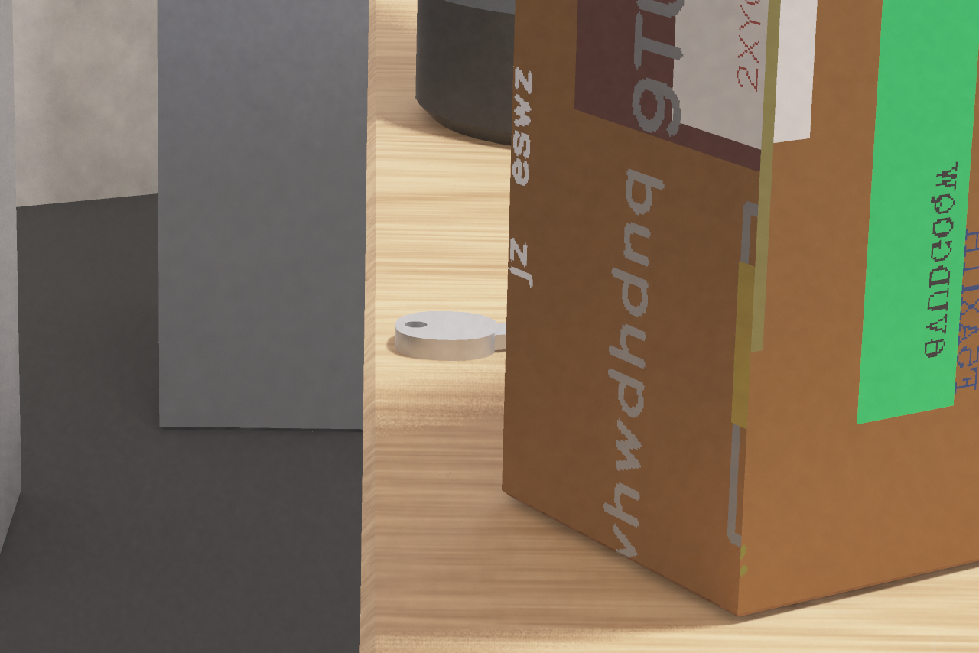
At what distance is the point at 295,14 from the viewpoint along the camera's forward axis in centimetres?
260.3

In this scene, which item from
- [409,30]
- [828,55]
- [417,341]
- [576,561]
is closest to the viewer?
[828,55]

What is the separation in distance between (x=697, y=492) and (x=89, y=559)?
200.0 cm

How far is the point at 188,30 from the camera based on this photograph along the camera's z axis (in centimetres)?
260.4

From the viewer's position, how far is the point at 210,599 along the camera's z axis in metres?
2.328

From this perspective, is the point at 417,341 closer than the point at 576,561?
No

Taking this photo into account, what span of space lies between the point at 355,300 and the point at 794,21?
2271 mm

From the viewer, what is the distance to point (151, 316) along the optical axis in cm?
303.9

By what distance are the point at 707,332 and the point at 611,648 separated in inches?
1.77

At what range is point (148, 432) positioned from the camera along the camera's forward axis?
8.852ft

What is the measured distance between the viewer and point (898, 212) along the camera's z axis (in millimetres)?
429

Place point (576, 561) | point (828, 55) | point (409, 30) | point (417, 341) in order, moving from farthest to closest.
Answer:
point (409, 30) → point (417, 341) → point (576, 561) → point (828, 55)

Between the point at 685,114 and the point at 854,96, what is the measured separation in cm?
2.3

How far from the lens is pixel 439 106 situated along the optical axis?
716mm

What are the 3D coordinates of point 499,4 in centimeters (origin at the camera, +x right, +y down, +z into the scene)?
(0.2, -7.2, 69.7)

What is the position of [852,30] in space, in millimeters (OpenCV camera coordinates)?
(48, -39, 416)

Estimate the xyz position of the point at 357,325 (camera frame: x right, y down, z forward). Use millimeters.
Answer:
(-113, -1, 2682)

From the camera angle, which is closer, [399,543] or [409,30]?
[399,543]

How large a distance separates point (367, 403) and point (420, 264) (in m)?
0.085

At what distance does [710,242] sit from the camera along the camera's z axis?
0.425m

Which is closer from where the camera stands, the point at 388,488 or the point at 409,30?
the point at 388,488

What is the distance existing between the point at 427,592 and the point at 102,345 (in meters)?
2.524

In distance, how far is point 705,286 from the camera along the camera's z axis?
42.7cm
